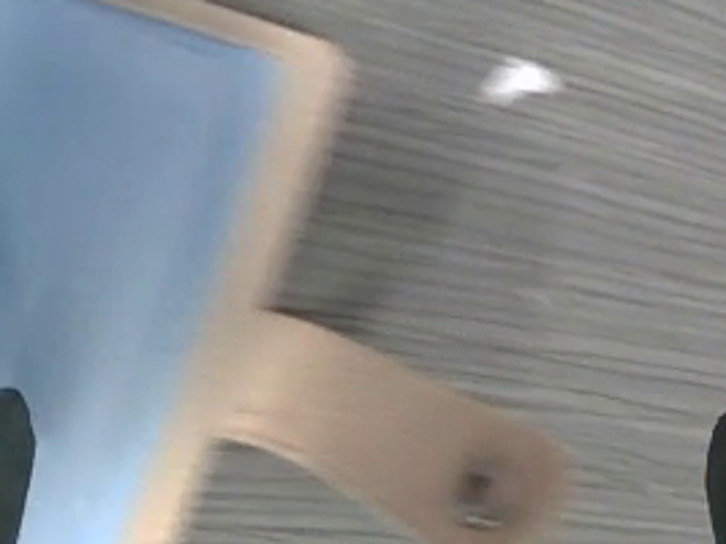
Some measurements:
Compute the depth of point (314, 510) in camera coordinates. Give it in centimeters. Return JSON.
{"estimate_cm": 19.7}
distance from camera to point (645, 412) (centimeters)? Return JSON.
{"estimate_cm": 21.8}
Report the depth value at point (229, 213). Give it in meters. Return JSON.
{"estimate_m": 0.169}
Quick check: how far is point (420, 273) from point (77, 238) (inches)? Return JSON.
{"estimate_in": 2.1}
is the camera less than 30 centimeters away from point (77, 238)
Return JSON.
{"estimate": true}
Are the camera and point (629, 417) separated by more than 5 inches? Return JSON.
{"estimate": true}
